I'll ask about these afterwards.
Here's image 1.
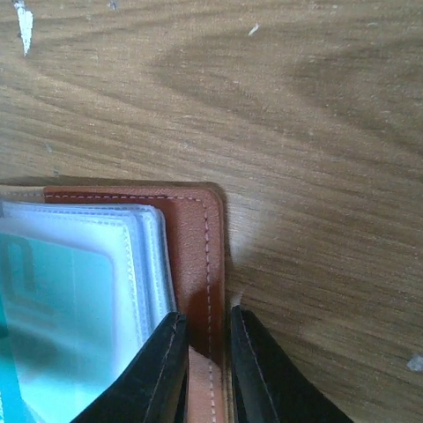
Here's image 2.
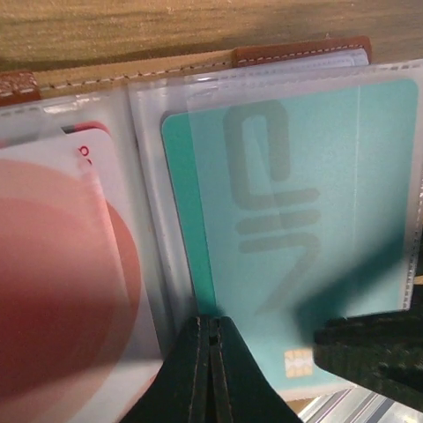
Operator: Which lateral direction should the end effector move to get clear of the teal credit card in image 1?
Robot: right
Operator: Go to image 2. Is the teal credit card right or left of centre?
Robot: right
